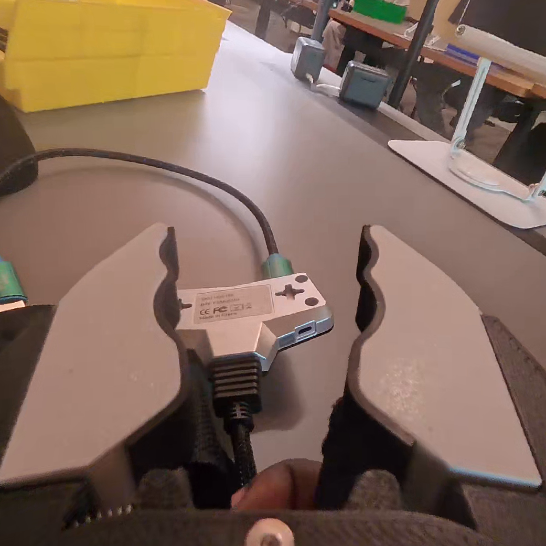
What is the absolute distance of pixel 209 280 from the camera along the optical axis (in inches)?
10.97

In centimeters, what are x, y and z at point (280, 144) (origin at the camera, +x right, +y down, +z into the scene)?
(0.9, -15.5, 49.8)

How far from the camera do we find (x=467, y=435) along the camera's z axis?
68 millimetres

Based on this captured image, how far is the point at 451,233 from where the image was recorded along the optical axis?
17.13 inches

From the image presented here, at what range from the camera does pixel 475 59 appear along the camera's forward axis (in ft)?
6.21

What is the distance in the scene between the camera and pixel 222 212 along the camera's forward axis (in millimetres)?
349

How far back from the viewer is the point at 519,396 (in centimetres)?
7.4

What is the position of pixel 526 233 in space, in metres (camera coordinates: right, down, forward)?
(0.293, -0.047, 0.488)

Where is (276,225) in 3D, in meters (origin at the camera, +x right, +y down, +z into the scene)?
(0.003, -0.041, 0.354)

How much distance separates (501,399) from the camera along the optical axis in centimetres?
7.4

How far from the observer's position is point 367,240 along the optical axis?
0.387 ft

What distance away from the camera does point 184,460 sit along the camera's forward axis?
79 mm
